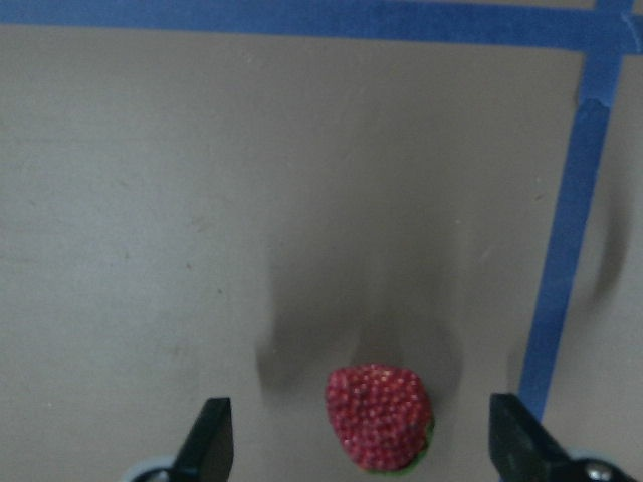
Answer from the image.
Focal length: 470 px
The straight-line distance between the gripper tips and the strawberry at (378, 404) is 1.0 inches.
